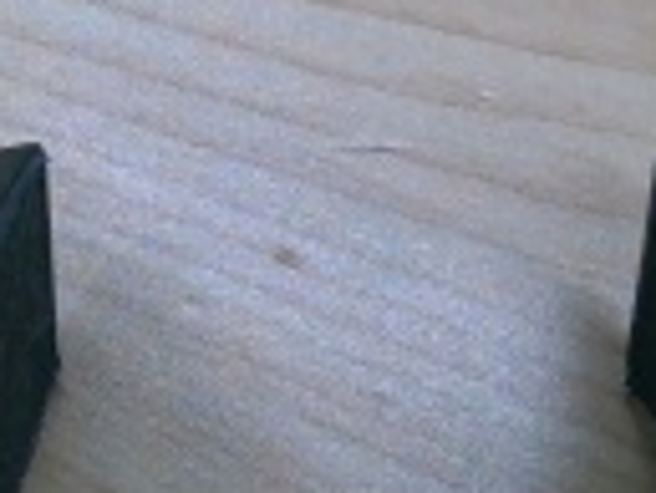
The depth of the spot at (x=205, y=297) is 11.7 cm.
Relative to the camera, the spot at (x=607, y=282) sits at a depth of 12.0 cm.
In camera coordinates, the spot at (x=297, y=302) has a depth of 11.8 cm.
